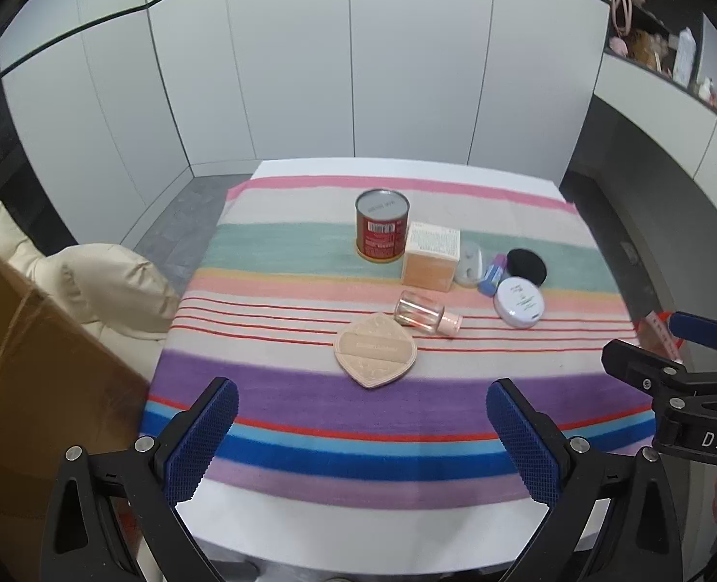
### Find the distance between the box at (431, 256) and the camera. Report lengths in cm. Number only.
26.5

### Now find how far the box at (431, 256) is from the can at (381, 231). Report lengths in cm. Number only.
5.8

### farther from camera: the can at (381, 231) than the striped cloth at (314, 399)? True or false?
True

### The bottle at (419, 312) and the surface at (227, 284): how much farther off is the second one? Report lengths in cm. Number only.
4.6

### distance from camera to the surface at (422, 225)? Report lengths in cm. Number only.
28.5

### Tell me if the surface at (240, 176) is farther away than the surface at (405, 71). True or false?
True

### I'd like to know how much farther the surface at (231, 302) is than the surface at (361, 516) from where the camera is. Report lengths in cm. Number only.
11.9

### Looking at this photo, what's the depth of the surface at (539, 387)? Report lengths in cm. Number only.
23.1

